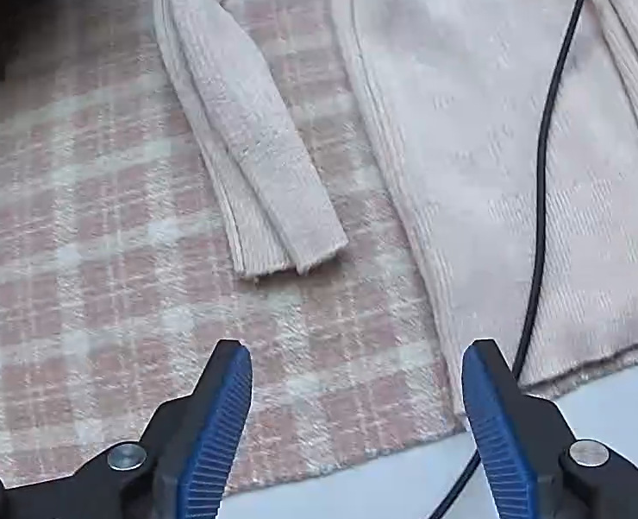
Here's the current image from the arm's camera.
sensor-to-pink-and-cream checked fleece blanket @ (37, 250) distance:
212 mm
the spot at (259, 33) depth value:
236 mm
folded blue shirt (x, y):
can't see any folded blue shirt
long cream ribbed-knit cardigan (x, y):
(451, 42)
